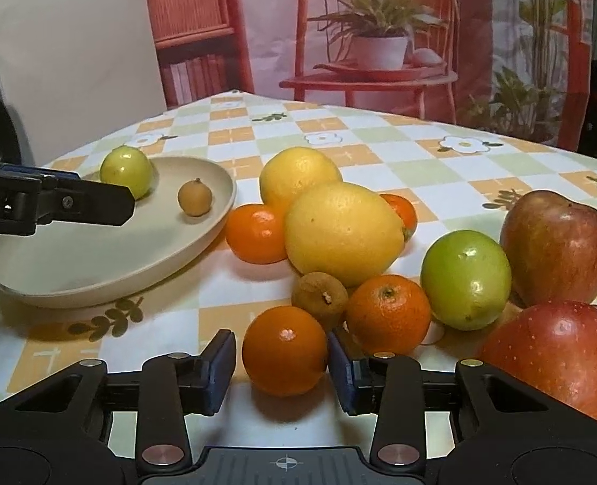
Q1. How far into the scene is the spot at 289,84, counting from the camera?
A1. 0.909m

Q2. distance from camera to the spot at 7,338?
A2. 0.197m

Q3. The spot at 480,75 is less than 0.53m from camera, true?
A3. No

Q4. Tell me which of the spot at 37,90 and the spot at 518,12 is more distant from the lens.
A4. The spot at 37,90

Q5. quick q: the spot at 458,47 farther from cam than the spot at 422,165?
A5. Yes

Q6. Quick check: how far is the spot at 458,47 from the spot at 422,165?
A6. 0.752m

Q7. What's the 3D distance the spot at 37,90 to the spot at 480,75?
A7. 1.374m

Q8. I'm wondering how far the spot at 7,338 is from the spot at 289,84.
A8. 0.852m

